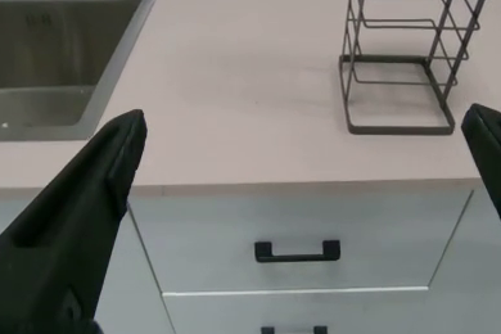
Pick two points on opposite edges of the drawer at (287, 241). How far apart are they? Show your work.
Real size: about 34.4 cm
Endpoints: (147, 246), (448, 237)
Size in the image = sqrt((448 - 147)^2 + (246 - 237)^2) = 301 px
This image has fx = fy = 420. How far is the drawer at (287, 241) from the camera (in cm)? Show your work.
Distance = focal length * real size / size in the image = 420 * 34.4 / 301 = 48.0 cm
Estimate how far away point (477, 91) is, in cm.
49.9
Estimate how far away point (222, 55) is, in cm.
56.3
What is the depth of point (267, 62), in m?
0.55
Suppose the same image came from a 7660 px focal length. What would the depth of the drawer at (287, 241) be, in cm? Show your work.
Distance = focal length * real size / size in the image = 7660 * 34.4 / 301 = 875.4 cm
